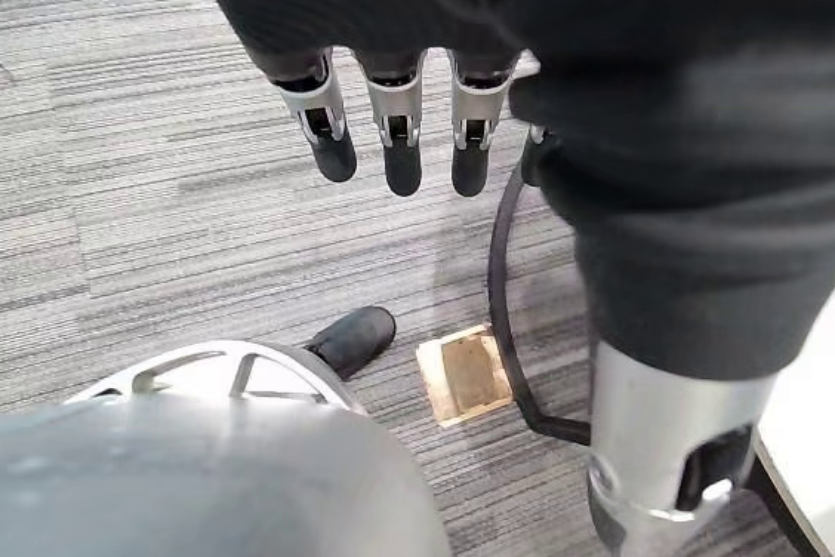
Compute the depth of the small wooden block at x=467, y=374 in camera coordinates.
~59.9 cm.
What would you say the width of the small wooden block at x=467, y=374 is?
~10.9 cm.
